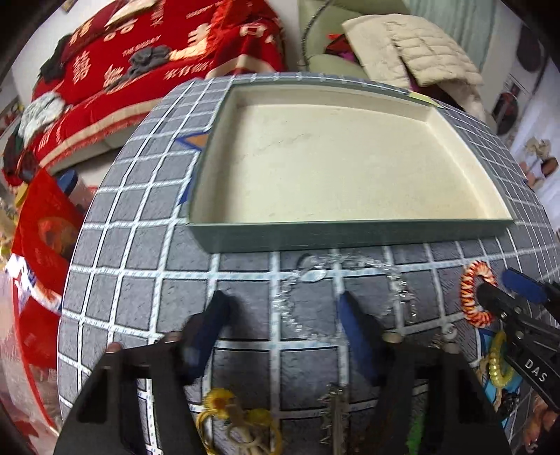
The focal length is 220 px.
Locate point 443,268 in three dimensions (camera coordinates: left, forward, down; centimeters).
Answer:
(-12.5, 13.3, 2.2)

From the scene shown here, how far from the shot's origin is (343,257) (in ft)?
0.455

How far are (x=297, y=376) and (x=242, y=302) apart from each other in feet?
0.180

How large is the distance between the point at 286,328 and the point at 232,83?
368 millimetres

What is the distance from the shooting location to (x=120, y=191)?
0.554 feet

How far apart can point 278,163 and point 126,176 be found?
161mm

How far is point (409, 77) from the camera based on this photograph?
413 mm

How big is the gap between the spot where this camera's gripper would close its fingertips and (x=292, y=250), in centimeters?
3.0

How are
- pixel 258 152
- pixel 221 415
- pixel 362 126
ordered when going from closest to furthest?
1. pixel 221 415
2. pixel 258 152
3. pixel 362 126

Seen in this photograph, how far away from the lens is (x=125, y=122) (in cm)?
73.7

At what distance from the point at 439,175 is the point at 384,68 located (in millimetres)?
523

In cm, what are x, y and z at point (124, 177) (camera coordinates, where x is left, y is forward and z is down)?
(16.8, 17.7, -6.5)

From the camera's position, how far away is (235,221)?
0.151 metres

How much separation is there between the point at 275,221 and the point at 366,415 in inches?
5.62

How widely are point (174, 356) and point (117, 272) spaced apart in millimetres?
111

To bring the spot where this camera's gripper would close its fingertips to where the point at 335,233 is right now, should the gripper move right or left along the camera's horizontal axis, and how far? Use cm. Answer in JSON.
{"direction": "right", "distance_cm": 3.1}

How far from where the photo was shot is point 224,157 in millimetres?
177

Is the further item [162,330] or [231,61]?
[231,61]

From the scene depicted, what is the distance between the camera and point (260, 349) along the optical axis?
0.364 feet

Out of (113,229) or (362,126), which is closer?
(113,229)

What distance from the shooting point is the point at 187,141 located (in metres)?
0.202

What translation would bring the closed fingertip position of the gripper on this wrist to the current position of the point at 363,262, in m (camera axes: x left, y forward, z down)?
(-0.055, 0.007, -0.020)

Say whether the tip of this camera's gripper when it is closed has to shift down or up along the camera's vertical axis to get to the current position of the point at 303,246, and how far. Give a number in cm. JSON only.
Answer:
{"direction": "up", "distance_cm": 3.0}

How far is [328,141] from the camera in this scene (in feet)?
0.641

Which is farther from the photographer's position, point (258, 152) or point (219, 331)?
point (258, 152)

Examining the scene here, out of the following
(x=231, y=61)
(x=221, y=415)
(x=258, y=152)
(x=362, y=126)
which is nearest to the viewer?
(x=221, y=415)

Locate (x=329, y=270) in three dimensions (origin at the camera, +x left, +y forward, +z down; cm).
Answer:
(-3.0, 13.4, 2.0)
